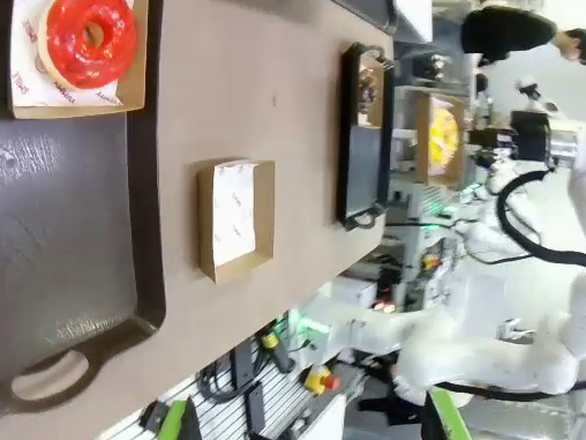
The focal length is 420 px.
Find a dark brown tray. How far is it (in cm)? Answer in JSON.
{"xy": [51, 268], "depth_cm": 31.6}
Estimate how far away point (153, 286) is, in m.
0.412
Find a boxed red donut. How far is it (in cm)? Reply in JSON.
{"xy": [80, 37], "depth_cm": 25.0}
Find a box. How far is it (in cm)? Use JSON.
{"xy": [226, 199], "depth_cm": 52.6}
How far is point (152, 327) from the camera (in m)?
0.414
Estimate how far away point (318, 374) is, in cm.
121.9
